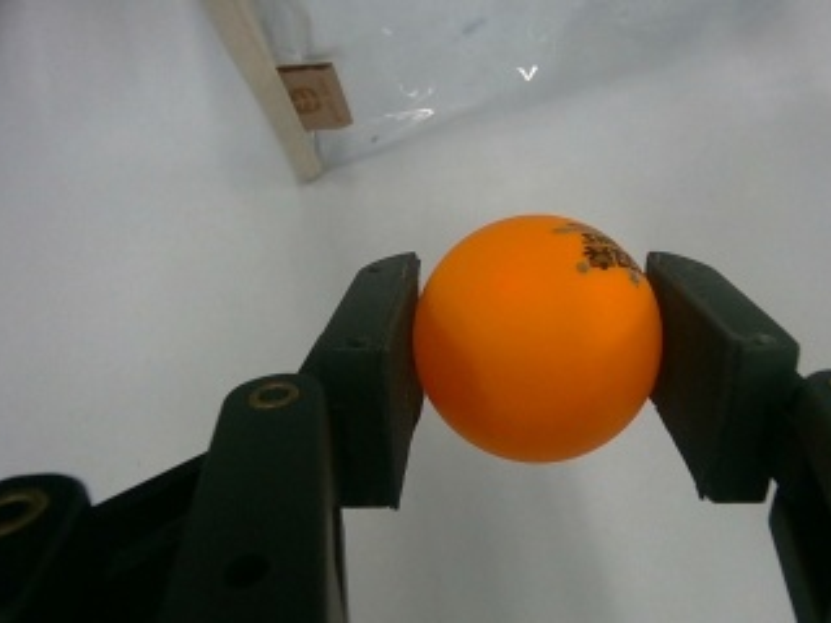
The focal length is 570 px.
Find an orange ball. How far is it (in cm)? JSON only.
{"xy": [536, 325], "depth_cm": 8.4}
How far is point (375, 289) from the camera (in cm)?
9.4
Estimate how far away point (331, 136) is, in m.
0.233
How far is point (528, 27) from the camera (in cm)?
23.3
